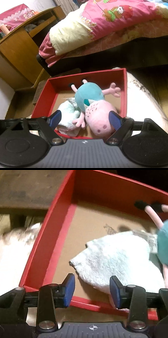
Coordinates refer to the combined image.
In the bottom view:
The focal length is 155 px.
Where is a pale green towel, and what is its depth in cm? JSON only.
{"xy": [114, 256], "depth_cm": 18.9}
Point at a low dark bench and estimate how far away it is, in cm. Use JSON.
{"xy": [28, 187], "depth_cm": 27.4}
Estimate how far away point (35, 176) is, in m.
0.289
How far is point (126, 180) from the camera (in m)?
0.219
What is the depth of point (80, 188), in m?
0.247
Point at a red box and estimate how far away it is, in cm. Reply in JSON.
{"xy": [49, 228], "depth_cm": 18.0}
